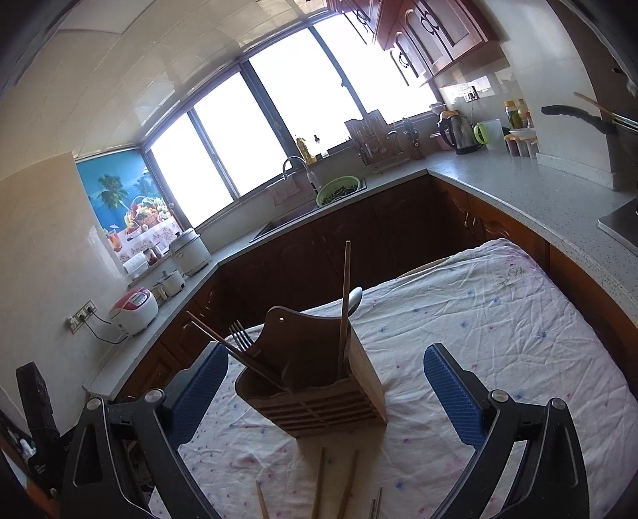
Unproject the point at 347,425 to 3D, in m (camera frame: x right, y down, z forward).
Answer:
(0.031, 0.197, 0.276)

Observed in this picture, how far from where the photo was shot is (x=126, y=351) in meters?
0.94

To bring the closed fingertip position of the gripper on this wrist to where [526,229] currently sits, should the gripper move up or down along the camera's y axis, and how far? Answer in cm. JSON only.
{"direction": "up", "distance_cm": 13.9}

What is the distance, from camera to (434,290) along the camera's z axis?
1.444 ft

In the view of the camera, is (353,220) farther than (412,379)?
Yes

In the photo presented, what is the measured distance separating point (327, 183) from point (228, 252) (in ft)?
2.90

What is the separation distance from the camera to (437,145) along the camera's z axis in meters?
1.40

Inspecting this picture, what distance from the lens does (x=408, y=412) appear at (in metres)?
0.27

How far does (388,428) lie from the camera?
0.862 ft

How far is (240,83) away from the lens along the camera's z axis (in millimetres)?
1580

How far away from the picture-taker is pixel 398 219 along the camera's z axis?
1284mm

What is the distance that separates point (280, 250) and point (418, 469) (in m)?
1.38

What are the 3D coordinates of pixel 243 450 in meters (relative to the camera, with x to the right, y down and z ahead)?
(-0.133, 0.290, 0.312)

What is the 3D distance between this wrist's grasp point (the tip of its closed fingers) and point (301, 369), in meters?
0.15

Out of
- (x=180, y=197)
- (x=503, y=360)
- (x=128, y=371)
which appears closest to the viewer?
(x=503, y=360)

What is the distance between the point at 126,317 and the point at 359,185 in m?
1.57

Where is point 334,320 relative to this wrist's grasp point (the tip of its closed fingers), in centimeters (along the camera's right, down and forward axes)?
(1.0, 1.5, 14.3)

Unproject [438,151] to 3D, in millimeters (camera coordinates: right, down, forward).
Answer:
(784, -836, 1402)

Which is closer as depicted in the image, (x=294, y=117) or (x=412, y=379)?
(x=412, y=379)

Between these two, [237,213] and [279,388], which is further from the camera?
[237,213]

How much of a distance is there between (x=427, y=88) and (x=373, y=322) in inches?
77.78

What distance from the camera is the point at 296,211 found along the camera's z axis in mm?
1785

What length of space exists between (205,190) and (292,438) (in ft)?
7.74

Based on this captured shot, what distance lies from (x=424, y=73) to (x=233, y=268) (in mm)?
1720

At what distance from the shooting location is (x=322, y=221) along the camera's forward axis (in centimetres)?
135.2

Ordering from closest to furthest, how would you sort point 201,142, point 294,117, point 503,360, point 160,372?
point 503,360 < point 160,372 < point 294,117 < point 201,142

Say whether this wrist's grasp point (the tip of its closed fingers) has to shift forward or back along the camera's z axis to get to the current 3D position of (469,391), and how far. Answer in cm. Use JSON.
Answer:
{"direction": "back", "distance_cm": 6.1}
